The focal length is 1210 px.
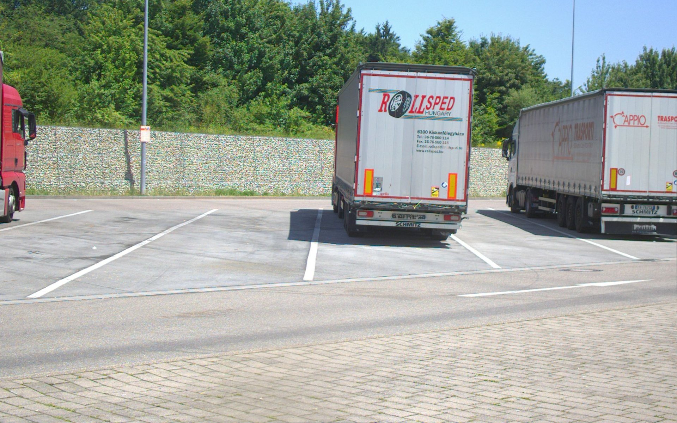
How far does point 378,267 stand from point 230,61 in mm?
35922

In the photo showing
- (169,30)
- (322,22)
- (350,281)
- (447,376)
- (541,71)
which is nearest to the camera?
(447,376)

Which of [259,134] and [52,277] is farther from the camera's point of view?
[259,134]

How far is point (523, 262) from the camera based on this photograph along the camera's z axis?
2392 centimetres

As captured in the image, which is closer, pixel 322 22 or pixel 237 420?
pixel 237 420

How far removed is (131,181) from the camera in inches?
1888

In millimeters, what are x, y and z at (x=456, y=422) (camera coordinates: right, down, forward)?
(721, 1280, 7243)

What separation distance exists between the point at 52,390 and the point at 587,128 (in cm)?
2923

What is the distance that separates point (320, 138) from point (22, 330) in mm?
43931

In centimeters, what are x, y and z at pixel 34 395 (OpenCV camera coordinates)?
(-190, 118, 760)

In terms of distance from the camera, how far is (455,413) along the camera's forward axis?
750 centimetres

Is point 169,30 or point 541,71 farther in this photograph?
point 541,71

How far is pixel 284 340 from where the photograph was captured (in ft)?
37.2

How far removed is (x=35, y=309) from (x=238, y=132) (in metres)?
39.4

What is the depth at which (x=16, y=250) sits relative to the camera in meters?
22.0

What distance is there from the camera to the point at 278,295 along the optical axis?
16427mm

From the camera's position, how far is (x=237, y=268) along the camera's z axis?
797 inches

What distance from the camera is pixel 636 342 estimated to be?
35.8ft

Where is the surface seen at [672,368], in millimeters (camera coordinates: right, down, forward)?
(2613, 1247, 9374)

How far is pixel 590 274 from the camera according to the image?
69.2 feet

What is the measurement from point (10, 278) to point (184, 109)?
3640 centimetres

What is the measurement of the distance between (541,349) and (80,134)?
38430mm

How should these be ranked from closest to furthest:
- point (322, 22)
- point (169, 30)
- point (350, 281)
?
point (350, 281) → point (169, 30) → point (322, 22)
